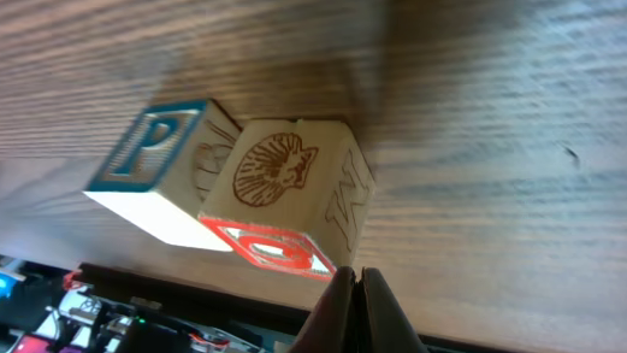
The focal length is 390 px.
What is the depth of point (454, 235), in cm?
13.0
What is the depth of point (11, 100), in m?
0.140
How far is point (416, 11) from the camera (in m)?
0.066
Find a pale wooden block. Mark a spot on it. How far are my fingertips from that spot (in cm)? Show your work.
Where the fingertips would meet: at (355, 288), depth ~ 9.5 cm
Pale wooden block: at (289, 199), depth ~ 8.6 cm
Ahead = object depth - fingertip depth = 8.6 - 9.5 = -0.9 cm
Right of the fingertips ~ -1.4 cm
Down from the fingertips ~ -2.3 cm
Total distance = sqrt(ahead**2 + right**2 + down**2) = sqrt((-0.9)**2 + (-1.4)**2 + (-2.3)**2) = 2.8 cm
